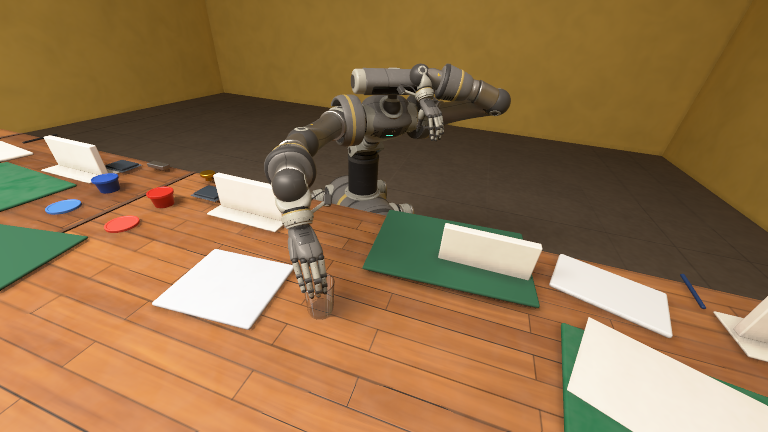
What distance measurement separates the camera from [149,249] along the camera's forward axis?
0.883m

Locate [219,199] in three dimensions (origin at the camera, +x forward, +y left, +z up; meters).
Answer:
(1.149, 0.635, 0.064)

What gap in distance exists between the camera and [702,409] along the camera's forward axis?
0.572 meters

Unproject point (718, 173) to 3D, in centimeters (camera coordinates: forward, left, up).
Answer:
(341.8, -383.9, 48.8)

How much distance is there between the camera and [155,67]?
16.159 ft

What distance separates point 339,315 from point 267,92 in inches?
250.68

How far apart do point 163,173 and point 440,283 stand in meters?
1.279

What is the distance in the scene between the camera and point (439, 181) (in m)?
3.220

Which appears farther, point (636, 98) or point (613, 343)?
point (636, 98)

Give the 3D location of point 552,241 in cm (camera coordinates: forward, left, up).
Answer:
(239.0, -135.2, -20.5)

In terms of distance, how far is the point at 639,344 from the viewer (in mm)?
689

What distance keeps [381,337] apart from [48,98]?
18.267 ft

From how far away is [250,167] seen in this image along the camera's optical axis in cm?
321.7

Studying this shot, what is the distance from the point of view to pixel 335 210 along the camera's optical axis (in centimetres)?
113.5

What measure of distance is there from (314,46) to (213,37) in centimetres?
219.4

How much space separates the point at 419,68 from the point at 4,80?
518.4cm

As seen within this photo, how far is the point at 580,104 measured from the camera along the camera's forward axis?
4.496 m

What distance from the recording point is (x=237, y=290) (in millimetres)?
756

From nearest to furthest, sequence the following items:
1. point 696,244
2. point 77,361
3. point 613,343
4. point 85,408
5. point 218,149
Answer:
1. point 85,408
2. point 77,361
3. point 613,343
4. point 696,244
5. point 218,149

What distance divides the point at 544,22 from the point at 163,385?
5.397m

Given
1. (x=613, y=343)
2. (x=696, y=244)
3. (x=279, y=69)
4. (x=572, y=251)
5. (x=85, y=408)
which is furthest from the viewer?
(x=279, y=69)

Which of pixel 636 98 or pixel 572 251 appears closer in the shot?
pixel 572 251

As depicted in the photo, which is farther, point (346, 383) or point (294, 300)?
point (294, 300)
